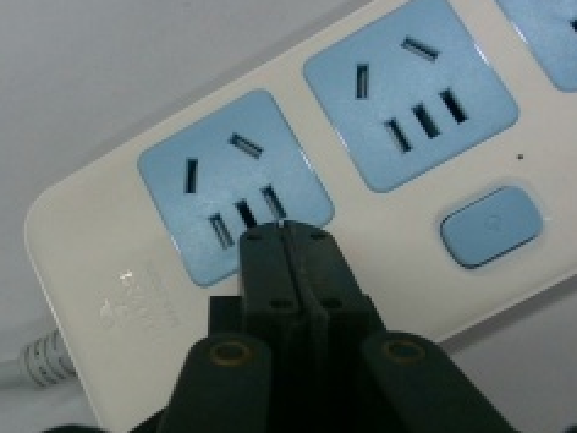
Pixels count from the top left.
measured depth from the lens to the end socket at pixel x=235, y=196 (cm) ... 11.6
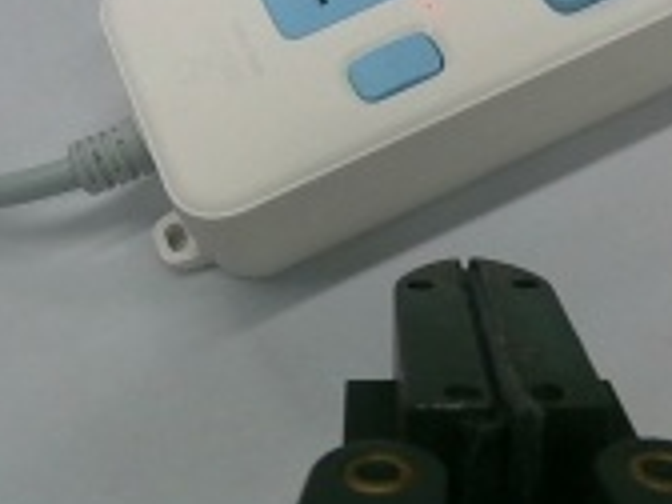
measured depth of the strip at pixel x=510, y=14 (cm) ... 17.2
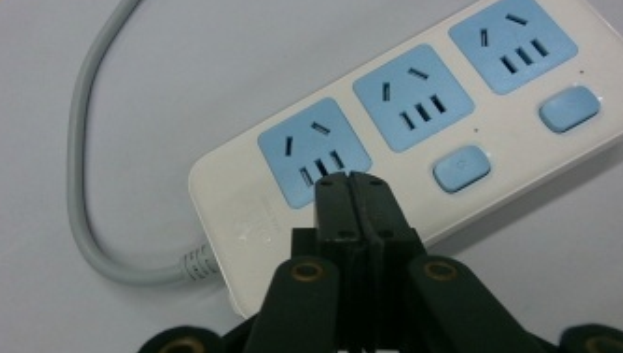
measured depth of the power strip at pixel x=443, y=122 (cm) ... 14.6
